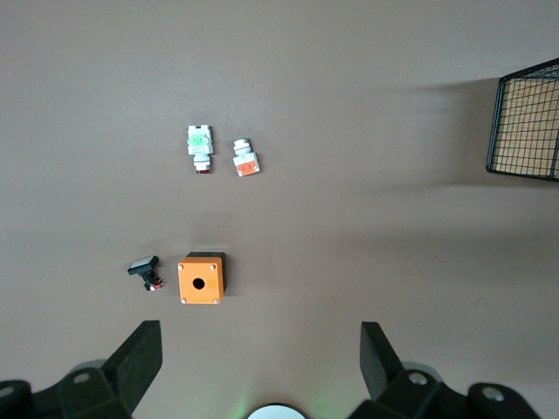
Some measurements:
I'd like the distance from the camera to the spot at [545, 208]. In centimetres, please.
59.5cm
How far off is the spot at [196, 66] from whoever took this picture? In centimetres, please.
58.2cm
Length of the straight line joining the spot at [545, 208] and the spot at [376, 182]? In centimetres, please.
30.3cm
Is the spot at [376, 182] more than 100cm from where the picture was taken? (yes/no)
No
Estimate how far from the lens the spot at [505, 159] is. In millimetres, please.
572mm
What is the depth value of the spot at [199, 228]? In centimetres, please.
64.4cm
